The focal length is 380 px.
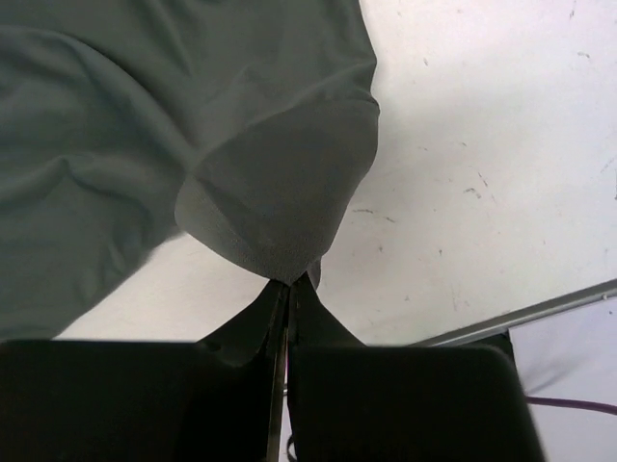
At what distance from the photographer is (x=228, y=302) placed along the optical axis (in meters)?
0.320

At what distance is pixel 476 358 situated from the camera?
1.31 inches

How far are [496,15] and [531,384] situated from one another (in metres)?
0.339

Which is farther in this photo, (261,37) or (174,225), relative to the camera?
(174,225)

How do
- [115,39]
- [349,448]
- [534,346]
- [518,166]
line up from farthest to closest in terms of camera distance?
[534,346] > [518,166] > [115,39] > [349,448]

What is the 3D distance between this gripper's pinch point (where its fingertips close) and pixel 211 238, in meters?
0.062

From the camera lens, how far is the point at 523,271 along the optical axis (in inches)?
12.82

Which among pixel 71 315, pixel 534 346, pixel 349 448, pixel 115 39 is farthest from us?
pixel 534 346

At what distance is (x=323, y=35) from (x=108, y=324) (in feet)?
0.937

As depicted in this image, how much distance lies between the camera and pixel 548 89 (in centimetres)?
26.6

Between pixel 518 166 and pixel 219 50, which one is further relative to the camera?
pixel 518 166

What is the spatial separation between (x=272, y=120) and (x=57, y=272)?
211mm

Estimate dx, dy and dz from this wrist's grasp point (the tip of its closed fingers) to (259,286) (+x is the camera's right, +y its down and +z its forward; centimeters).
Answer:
(-3.5, 2.5, 16.6)

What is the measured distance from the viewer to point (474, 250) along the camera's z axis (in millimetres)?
315

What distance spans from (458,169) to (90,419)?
295mm

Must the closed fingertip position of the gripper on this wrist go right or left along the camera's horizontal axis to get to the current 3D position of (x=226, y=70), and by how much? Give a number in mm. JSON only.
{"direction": "left", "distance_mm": 49}

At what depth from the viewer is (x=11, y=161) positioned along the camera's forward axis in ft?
0.863

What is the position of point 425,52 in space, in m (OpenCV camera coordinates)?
(0.079, -0.125, 0.253)

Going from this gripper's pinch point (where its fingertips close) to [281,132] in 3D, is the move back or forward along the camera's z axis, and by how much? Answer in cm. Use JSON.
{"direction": "forward", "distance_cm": 9.8}

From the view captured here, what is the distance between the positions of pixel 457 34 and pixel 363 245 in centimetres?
16.3

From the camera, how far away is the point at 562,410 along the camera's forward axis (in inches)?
15.56

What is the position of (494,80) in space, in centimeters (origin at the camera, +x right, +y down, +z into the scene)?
(13.0, -11.0, 26.2)

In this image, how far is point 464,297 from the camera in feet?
1.092

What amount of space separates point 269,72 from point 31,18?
149 millimetres

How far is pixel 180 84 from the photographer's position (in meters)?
0.251

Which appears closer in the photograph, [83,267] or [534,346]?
[83,267]

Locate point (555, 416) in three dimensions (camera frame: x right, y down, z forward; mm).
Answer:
(264, 192, 399)
